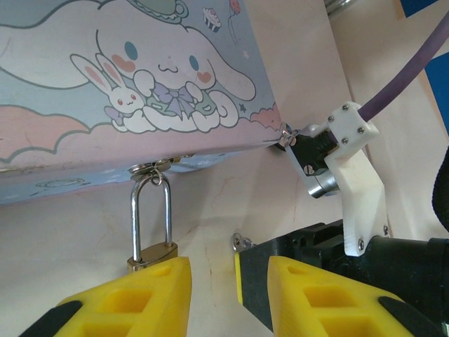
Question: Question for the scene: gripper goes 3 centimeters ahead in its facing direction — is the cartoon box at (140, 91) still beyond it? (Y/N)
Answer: Y

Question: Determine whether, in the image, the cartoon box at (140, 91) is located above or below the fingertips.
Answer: above

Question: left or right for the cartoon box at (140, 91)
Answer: left

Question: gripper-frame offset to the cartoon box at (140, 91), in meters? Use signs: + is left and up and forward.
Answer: [0.036, 0.052, 0.043]

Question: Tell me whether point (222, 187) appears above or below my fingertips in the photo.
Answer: above

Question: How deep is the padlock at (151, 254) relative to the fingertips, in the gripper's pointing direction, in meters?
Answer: 0.048

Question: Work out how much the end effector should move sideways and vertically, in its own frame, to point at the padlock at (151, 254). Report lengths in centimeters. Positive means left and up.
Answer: [4.3, -3.8]

